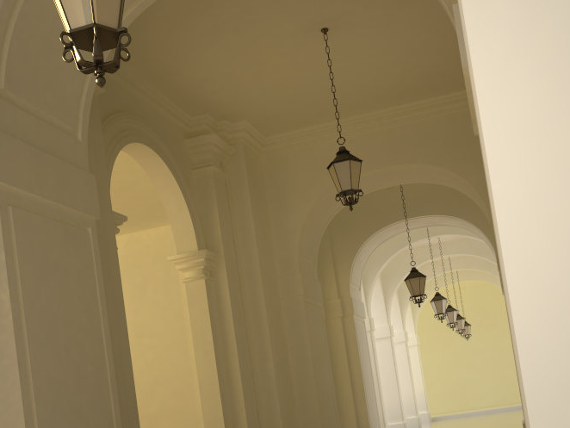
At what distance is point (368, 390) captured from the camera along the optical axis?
18222 millimetres

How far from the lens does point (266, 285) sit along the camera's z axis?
13.4 meters

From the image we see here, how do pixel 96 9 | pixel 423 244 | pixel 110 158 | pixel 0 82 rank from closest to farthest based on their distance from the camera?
pixel 96 9 → pixel 0 82 → pixel 110 158 → pixel 423 244

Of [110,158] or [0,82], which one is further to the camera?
[110,158]

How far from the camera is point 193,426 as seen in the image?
61.7ft

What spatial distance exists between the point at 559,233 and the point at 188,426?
63.6ft

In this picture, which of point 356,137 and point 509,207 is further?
point 356,137

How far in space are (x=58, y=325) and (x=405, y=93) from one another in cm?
867

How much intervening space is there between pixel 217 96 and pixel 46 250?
6569mm

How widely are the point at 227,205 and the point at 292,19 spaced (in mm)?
3856

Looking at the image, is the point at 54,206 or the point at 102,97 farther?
the point at 102,97

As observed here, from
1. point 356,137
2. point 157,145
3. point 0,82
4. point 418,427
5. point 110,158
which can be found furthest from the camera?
point 418,427

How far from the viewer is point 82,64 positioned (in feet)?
13.3

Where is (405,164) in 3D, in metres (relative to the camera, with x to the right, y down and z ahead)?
(2.18, -0.87, 13.97)

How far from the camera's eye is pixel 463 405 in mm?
37901

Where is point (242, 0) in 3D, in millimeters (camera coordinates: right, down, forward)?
(-508, -2577, 9989)

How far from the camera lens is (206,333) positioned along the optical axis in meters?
12.1

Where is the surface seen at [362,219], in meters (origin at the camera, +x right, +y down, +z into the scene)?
(1.88, 0.13, 18.61)

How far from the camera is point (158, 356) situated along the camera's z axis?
19.5 meters

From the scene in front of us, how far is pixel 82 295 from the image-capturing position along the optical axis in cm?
679

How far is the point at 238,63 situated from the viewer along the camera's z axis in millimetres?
11591

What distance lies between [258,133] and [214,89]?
2.04 meters

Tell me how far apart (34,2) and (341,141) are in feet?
27.3
